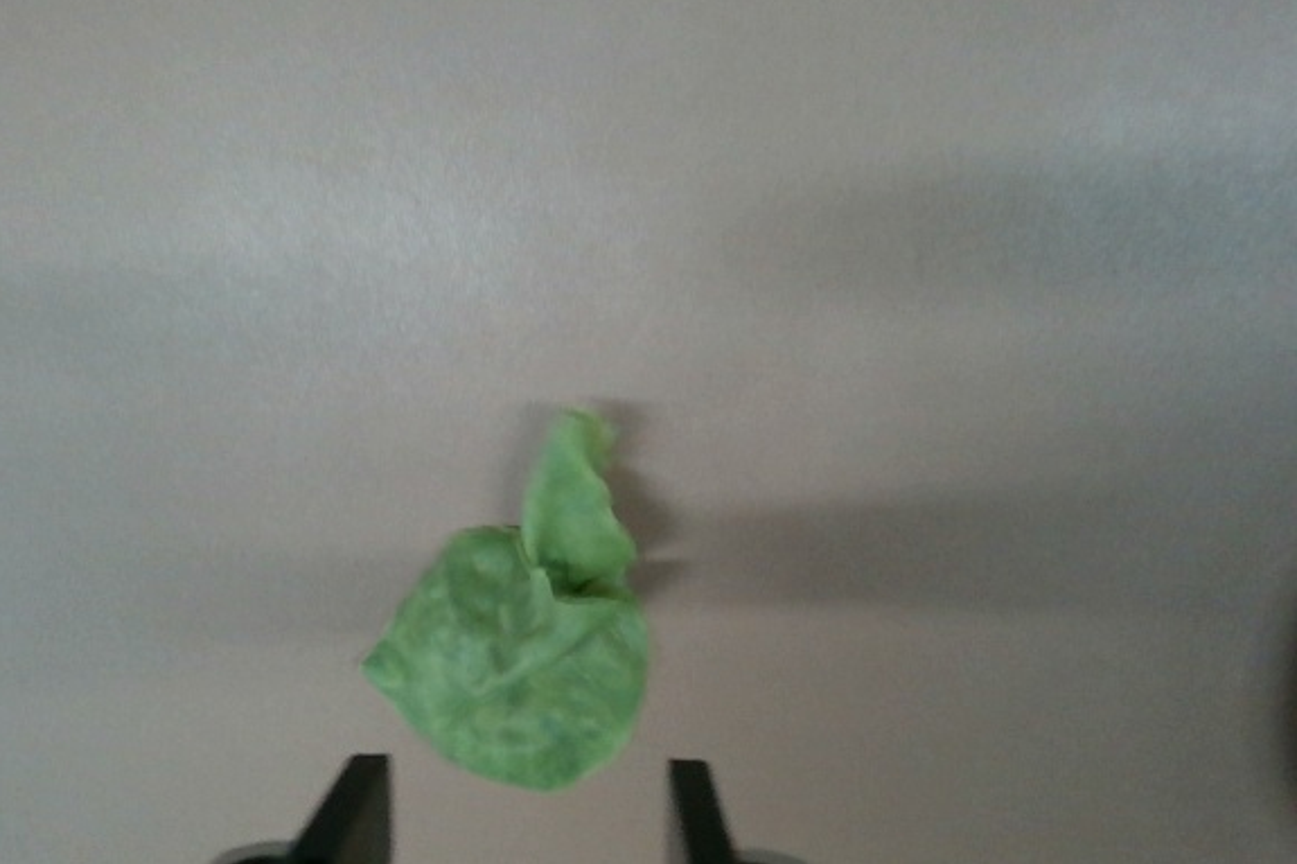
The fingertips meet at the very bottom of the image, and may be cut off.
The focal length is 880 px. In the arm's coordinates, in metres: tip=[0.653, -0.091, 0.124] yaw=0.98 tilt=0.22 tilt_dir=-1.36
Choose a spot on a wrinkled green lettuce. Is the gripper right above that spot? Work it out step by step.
Wrinkled green lettuce: at (513, 657)
Spot straight below the gripper: (608, 602)
Error right in the picture ≈ -0.032 m
Error up in the picture ≈ -0.022 m
Picture right, in the arm's axes = (cos(yaw), sin(yaw)) = (cos(0.98), sin(0.98)) = (0.557, 0.830)
Picture up, in the arm's axes = (-sin(yaw), cos(yaw)) = (-0.830, 0.557)
Move = error right × picture right + error up × picture up = -0.032 × (0.557, 0.830) + (-0.022) × (-0.830, 0.557) = (0.000, -0.039) m
Goal = tip + move = (0.653, -0.091) + (0.000, -0.039) = (0.653, -0.130) m
Distance to move = √(0.000² + (-0.039)²) = 0.039 m
Lined up (within 0.02 m)? 0.039 ≥ 0.02, so no
